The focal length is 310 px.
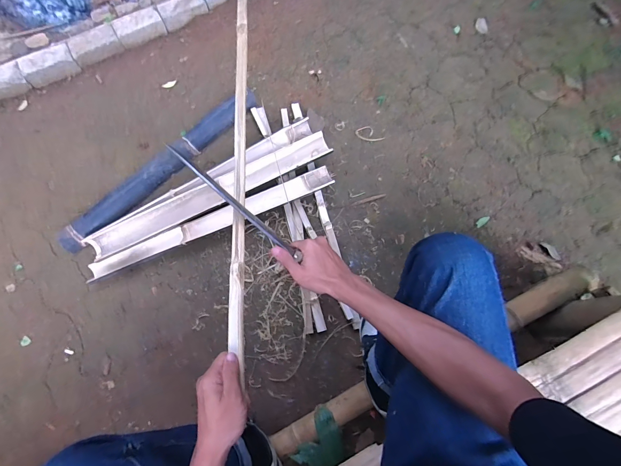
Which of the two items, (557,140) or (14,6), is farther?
(14,6)

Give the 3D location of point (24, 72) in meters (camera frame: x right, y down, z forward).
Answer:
(-1.259, -0.705, 1.369)

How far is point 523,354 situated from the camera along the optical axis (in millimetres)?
925

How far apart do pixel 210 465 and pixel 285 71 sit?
1.444 m

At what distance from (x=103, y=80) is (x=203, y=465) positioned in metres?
1.658

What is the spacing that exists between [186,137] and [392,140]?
82.7 cm

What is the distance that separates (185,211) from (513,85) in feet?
4.851

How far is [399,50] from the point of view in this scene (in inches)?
56.02

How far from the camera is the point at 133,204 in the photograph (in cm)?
118.6

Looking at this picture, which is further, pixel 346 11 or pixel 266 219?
pixel 346 11

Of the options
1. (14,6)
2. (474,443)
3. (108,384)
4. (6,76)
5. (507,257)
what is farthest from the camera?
(14,6)

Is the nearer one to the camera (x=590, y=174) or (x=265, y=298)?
(x=265, y=298)

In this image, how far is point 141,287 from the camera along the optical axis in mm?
1097

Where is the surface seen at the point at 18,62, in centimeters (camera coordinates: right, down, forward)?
(-129.6, -75.5, 137.9)

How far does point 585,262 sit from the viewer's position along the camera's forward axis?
1.091m

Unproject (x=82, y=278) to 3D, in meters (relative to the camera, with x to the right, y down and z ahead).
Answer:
(-0.826, 0.165, 1.123)

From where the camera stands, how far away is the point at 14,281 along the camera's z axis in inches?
44.58

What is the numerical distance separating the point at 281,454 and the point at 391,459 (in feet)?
1.326

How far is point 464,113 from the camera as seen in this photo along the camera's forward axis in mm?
1292

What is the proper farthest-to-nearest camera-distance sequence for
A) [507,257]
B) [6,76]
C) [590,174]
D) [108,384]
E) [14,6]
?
[14,6], [6,76], [590,174], [507,257], [108,384]

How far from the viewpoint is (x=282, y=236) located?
3.638ft

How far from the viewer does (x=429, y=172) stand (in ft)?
3.944

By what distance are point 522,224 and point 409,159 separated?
470 millimetres
